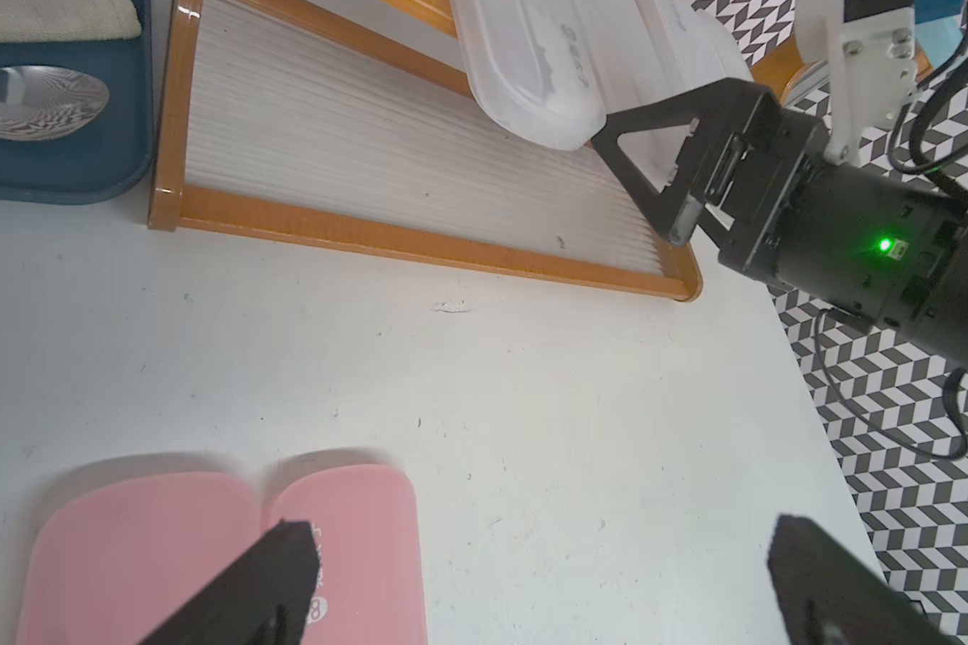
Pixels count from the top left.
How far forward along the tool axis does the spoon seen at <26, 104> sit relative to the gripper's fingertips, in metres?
0.169 metres.

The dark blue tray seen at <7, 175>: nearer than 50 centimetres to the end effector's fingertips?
Yes.

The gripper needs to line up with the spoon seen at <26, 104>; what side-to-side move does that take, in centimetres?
22.9 centimetres to the left.

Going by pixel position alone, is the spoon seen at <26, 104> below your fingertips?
No.

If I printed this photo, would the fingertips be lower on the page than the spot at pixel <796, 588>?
No.

